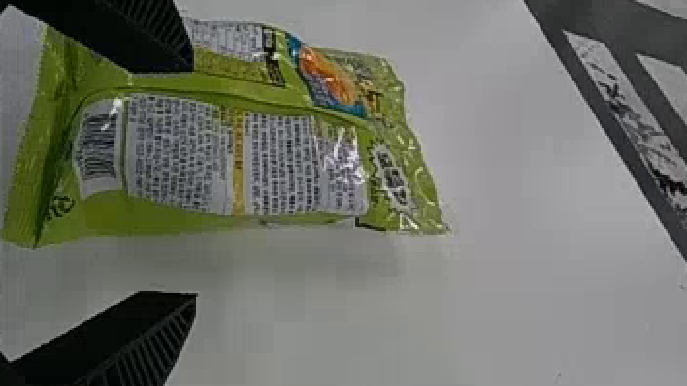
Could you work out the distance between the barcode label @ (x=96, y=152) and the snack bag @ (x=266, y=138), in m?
0.084
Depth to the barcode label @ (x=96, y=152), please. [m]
0.192
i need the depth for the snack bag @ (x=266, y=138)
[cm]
23.7
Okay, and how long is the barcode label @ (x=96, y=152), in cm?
4.3
